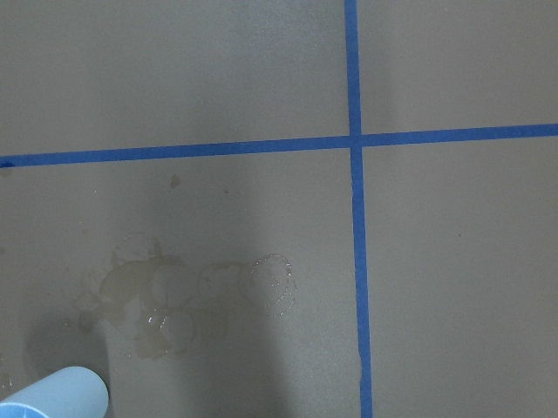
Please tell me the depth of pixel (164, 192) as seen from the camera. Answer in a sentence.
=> The picture puts pixel (164, 192) at a depth of 34.5 cm.
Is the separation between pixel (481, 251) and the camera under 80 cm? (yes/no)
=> Yes
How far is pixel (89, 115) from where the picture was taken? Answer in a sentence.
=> In camera coordinates, pixel (89, 115) has a depth of 34.5 cm.
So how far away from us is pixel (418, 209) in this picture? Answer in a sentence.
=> The z-distance from the camera to pixel (418, 209) is 33.6 cm.
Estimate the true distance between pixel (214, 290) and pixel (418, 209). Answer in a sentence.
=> The Euclidean distance from pixel (214, 290) to pixel (418, 209) measures 18.6 cm.
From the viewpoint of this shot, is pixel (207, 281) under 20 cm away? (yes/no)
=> No
